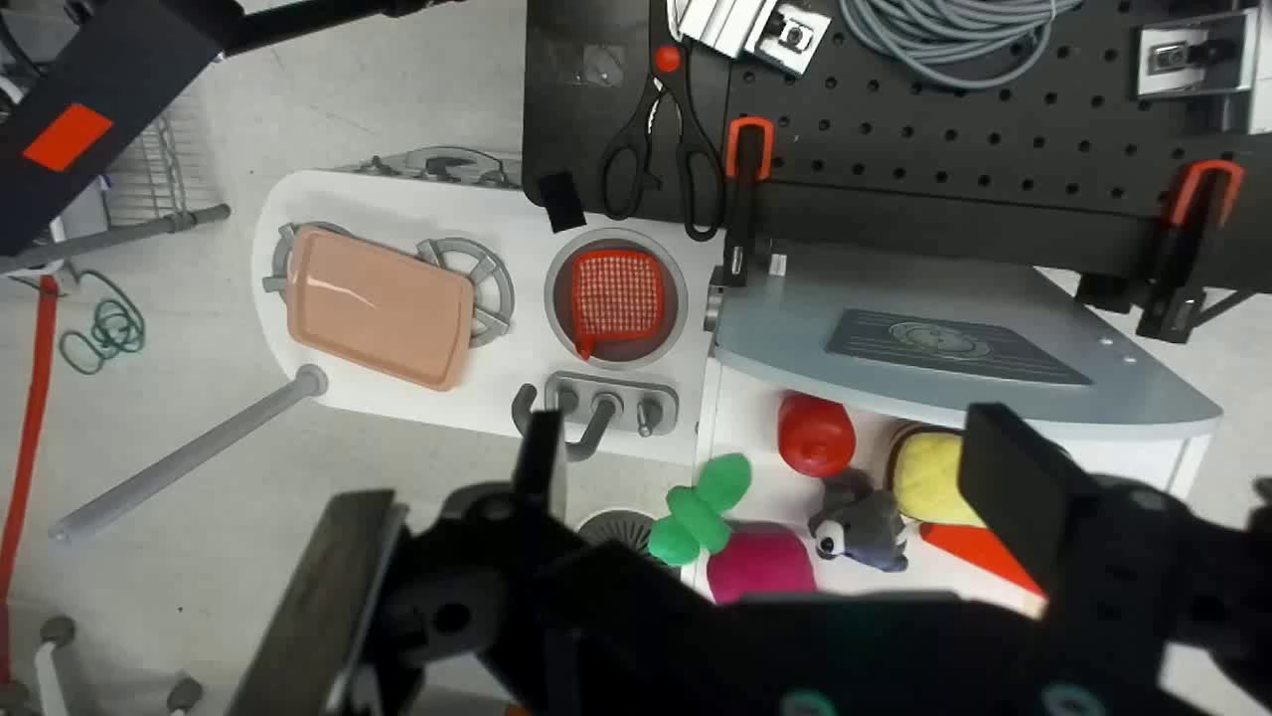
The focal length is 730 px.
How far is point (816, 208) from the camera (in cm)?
48.9
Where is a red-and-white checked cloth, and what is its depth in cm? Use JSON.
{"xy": [619, 295], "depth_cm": 85.0}
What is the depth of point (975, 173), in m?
0.456
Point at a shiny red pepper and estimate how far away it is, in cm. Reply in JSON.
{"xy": [816, 433], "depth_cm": 36.6}
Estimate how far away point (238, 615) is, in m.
1.761
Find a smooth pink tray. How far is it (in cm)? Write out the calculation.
Position in the image: (384, 309)
Opposite edges: (288, 277), (470, 338)
Span in the image = sqrt((470 - 288)^2 + (338 - 277)^2) = 192 px
Actual span ≈ 22.7 cm
Distance = focal length * actual span / span in the image = 730 * 22.7 / 192 = 86.3 cm
